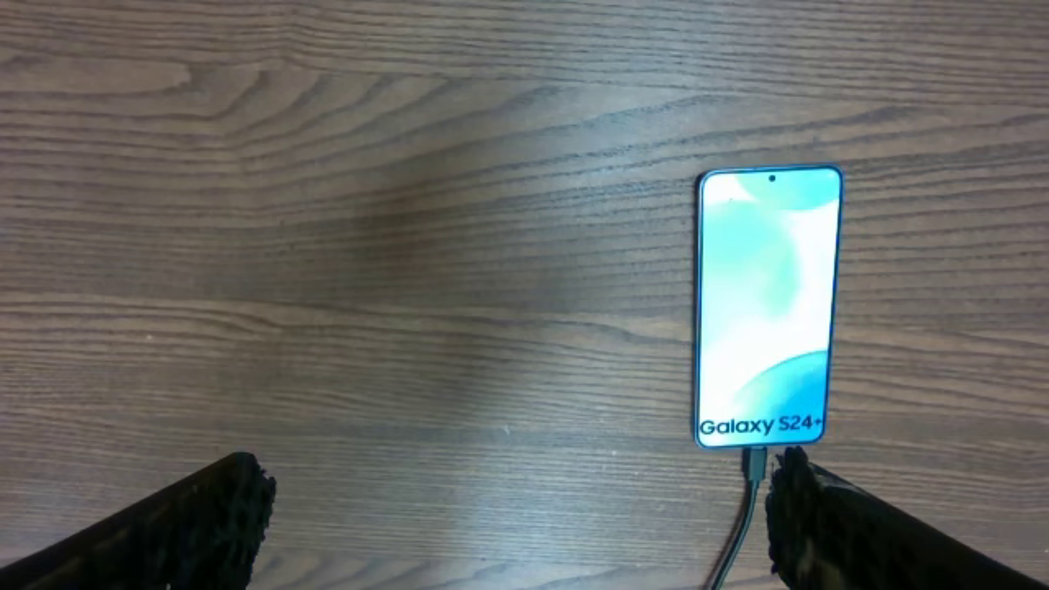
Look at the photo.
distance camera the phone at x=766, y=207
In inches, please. 10.9in.
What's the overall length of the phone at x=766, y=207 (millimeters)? 155mm.
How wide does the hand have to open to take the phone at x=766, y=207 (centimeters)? 7.5cm.
